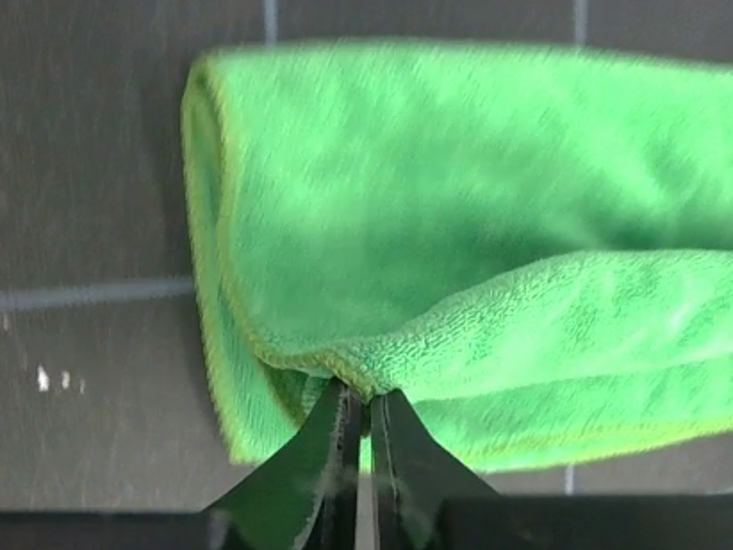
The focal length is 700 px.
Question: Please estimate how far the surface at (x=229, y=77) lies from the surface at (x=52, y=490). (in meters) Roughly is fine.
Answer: Approximately 0.12 m.

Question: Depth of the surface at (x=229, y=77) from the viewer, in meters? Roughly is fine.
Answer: Approximately 0.18 m.

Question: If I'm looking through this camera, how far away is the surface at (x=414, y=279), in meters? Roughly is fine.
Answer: Its depth is about 0.21 m.

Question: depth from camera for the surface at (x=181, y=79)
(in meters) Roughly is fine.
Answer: The surface at (x=181, y=79) sits about 0.19 m away.

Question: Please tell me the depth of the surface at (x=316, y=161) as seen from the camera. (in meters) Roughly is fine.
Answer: Estimated at 0.19 m.

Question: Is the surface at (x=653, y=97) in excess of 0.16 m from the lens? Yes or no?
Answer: yes

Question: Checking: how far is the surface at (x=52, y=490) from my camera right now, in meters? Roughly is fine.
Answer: It's 0.20 m away.

